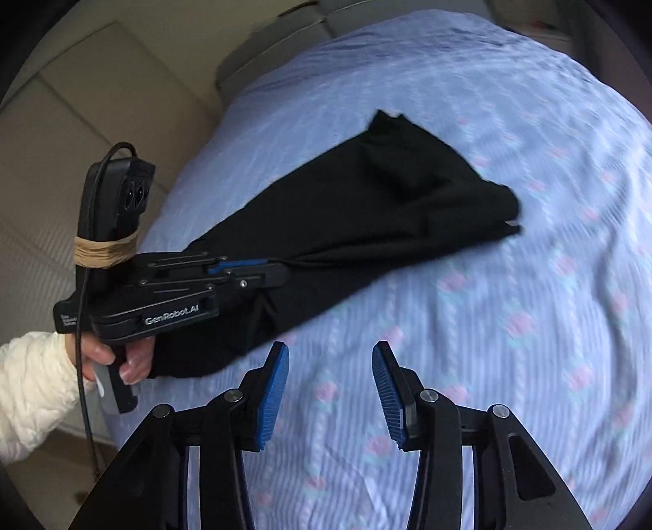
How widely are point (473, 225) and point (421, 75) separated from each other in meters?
0.419

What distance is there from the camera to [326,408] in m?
0.186

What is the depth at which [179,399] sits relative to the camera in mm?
279

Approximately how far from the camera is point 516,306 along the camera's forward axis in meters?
0.142

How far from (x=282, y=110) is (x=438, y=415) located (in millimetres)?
763

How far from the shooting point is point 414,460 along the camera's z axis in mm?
136

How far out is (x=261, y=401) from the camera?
7.4 cm

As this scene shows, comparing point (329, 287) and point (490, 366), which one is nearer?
point (490, 366)

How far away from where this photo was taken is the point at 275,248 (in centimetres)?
27.7

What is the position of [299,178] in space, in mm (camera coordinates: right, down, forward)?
(-42, -137, 319)

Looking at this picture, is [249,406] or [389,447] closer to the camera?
[249,406]

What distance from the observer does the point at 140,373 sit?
137 millimetres

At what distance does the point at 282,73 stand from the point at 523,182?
120.5cm

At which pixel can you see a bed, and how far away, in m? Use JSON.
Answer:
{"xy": [509, 285], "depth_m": 0.151}

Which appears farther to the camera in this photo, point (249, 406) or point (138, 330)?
point (138, 330)

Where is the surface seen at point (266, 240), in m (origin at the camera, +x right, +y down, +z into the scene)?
(-0.077, -0.048, 0.294)

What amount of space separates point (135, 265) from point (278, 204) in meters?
0.209

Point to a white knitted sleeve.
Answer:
[33, 387]

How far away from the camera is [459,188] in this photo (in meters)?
0.175
